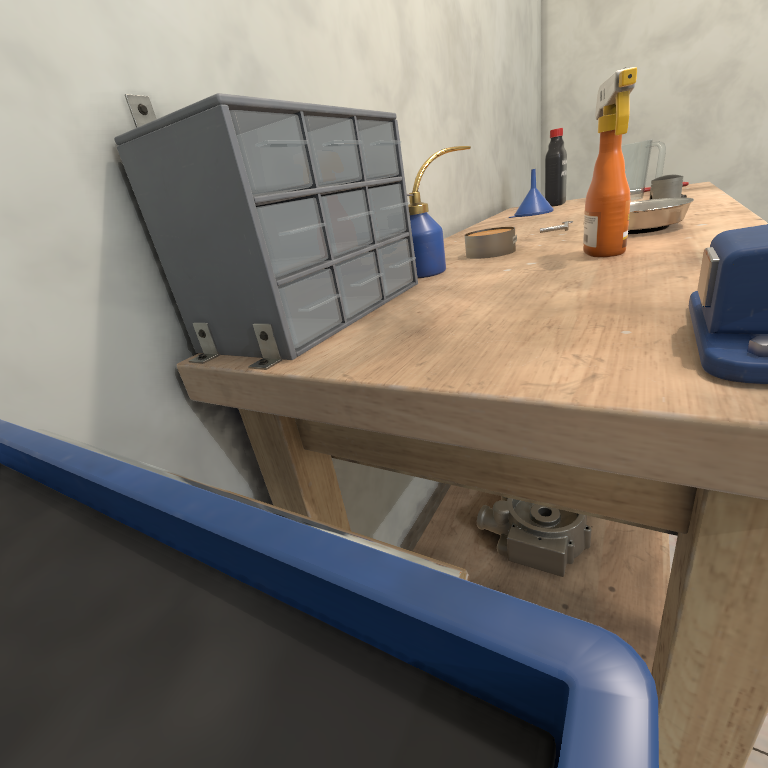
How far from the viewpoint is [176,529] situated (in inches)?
3.33

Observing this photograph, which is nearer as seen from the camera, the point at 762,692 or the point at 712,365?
the point at 712,365

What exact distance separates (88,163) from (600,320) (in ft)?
1.681

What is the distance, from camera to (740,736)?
35.5 cm

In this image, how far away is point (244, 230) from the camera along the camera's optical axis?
37.0 cm

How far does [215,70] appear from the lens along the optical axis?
502 millimetres

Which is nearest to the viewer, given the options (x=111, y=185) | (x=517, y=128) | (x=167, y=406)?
(x=111, y=185)

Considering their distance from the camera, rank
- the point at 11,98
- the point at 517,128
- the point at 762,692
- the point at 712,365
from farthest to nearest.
the point at 517,128 → the point at 11,98 → the point at 762,692 → the point at 712,365

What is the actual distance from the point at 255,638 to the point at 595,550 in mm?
1009

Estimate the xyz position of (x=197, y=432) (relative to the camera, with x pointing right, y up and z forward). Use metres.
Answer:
(-0.239, -0.062, 0.524)

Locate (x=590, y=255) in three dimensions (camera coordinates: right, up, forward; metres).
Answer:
(0.310, 0.193, 0.615)

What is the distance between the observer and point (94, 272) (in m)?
0.409

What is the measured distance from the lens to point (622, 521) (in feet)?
1.302

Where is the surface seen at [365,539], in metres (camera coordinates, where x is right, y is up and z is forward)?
(-0.008, -0.063, 0.166)

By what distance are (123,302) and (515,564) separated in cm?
87.1

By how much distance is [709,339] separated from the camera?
0.910 ft

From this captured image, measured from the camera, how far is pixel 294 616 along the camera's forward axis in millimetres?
68

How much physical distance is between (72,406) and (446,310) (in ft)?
1.335

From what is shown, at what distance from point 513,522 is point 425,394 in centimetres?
71.1

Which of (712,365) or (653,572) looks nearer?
(712,365)

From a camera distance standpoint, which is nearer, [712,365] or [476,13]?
[712,365]

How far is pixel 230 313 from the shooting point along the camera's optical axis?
432 millimetres

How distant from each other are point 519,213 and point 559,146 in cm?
27.3
